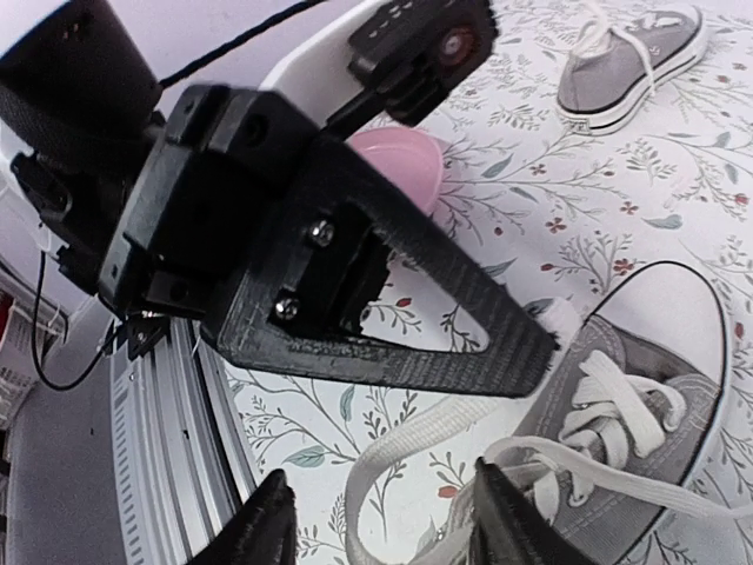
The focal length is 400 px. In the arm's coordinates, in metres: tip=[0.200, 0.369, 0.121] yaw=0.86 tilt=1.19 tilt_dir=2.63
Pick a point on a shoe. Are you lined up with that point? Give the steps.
Shoe: at (618, 65)
Spot straight below the gripper: (488, 516)
Gap right in the image: about 0.185 m
Gap up in the image: about 0.265 m
Image right, in the arm's axes = (cos(yaw), sin(yaw)) = (cos(0.86), sin(0.86)) = (0.652, 0.758)
Image up, in the arm's axes = (-sin(yaw), cos(yaw)) = (-0.758, 0.652)
Move = gap right * image right + gap up * image up = 0.185 * (0.652, 0.758) + 0.265 * (-0.758, 0.652) = (-0.080, 0.313) m
New position = tip + move = (0.200, 0.369) + (-0.080, 0.313) = (0.120, 0.682) m
Distance to move = sqrt((-0.080)^2 + 0.313^2) = 0.323 m
Lined up (within 0.02 m)? 0.323 >= 0.02, so no
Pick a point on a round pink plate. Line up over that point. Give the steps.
Round pink plate: at (406, 155)
Spot straight below the gripper: (488, 516)
Gap right in the image: about -0.017 m
Gap up in the image: about 0.300 m
Image right, in the arm's axes = (cos(yaw), sin(yaw)) = (cos(0.86), sin(0.86)) = (0.652, 0.758)
Image up, in the arm's axes = (-sin(yaw), cos(yaw)) = (-0.758, 0.652)
Move = gap right * image right + gap up * image up = -0.017 * (0.652, 0.758) + 0.300 * (-0.758, 0.652) = (-0.238, 0.183) m
New position = tip + move = (0.200, 0.369) + (-0.238, 0.183) = (-0.038, 0.552) m
Distance to move = sqrt((-0.238)^2 + 0.183^2) = 0.300 m
Lined up before the move (within 0.02 m)? 0.300 >= 0.02, so no
